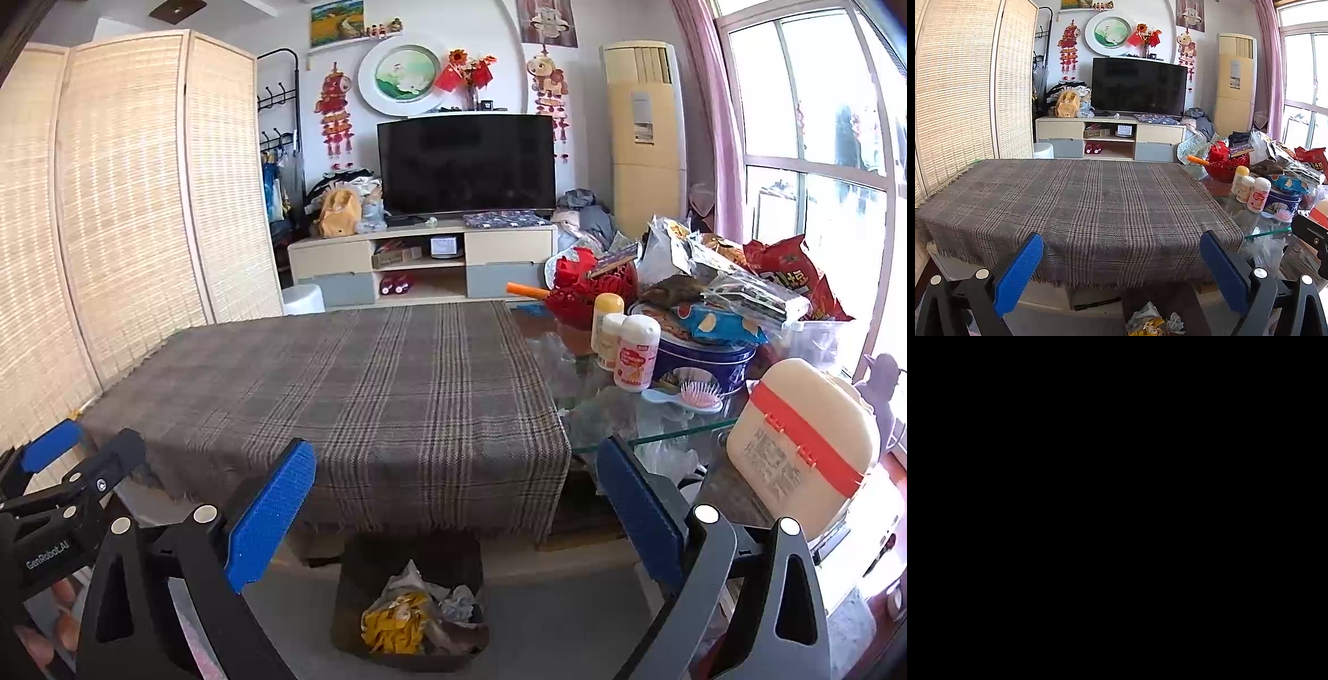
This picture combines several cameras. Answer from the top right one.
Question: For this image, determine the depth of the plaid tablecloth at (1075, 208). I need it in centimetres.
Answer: Approximately 47.5 cm

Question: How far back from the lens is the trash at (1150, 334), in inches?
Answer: Approximately 13.2 in

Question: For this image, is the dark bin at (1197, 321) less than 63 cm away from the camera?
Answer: Yes

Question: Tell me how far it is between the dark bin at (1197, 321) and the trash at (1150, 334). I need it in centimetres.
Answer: Approximately 12.1 cm

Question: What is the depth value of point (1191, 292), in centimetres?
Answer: Approximately 40.7 cm

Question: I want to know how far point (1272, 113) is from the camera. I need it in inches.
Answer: Approximately 57.1 in

